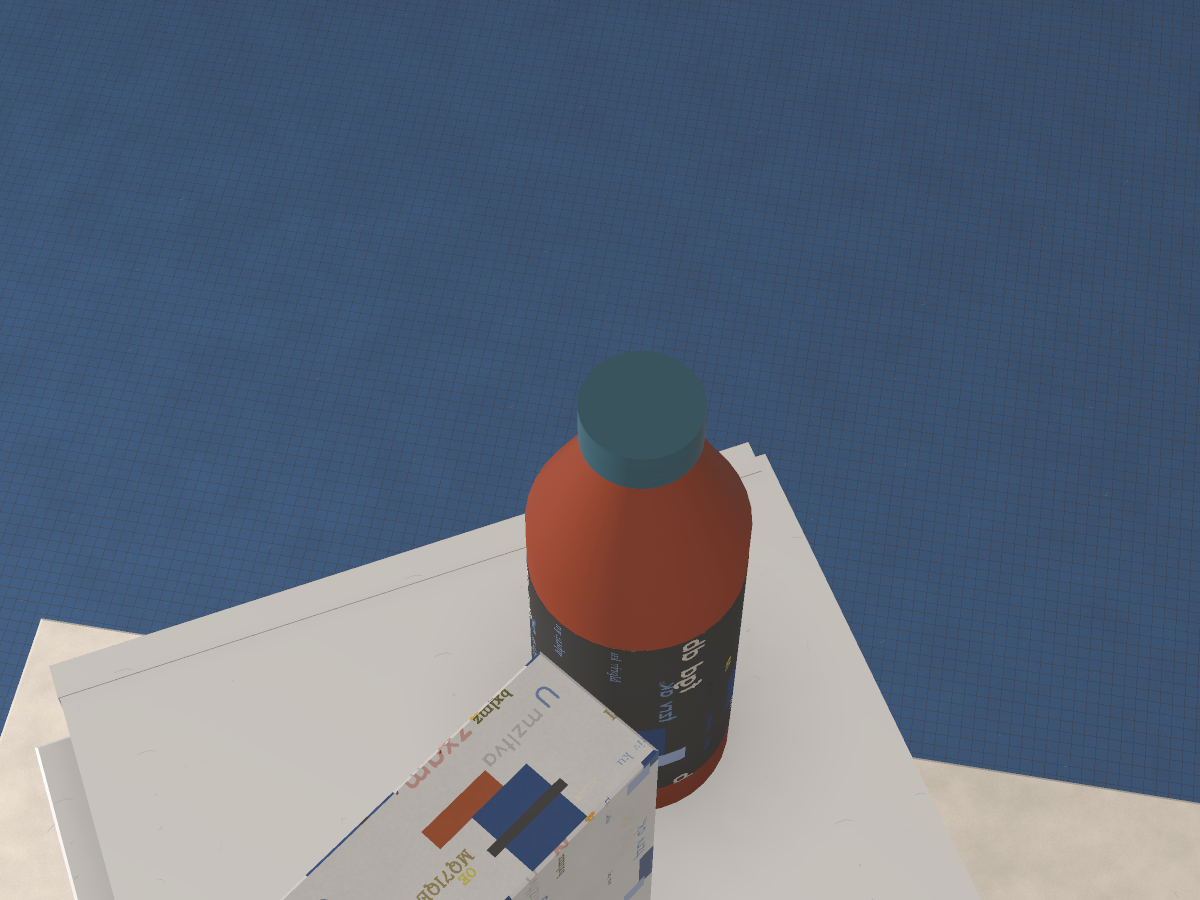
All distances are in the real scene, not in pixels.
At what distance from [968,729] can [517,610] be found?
1.620 meters

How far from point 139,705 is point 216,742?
1.05 inches

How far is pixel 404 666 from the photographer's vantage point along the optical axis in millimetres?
676

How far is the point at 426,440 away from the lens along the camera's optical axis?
2.419 metres

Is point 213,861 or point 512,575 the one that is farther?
point 512,575

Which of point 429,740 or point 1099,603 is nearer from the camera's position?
point 429,740

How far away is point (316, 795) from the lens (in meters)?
0.654

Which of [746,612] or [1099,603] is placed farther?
[1099,603]

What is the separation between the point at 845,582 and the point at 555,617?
1.782 meters

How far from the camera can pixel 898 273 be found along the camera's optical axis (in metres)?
2.537

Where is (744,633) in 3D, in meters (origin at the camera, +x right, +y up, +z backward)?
(0.044, -0.056, -0.682)

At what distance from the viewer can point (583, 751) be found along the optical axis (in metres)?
0.472

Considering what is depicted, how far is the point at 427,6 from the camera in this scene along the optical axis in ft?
9.018

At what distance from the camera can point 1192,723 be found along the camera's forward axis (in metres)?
2.245

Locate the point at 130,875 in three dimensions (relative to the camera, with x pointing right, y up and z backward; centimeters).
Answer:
(-13.3, -12.1, -64.1)

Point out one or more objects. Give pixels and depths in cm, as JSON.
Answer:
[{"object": "bottle", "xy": [644, 562], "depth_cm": 54.0}]

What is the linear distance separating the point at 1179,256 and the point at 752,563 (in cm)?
196.9

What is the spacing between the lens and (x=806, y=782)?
65.7 cm
